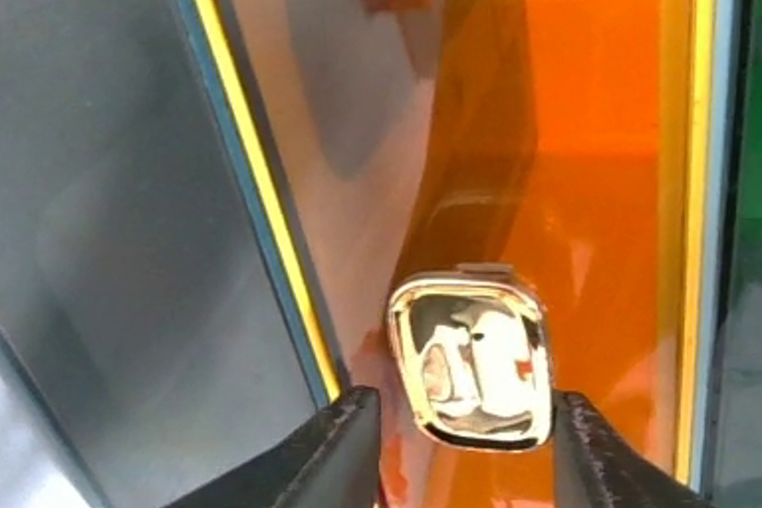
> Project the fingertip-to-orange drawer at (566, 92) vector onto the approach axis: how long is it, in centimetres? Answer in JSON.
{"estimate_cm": 1.5}
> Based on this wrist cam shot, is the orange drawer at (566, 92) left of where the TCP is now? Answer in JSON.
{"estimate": false}
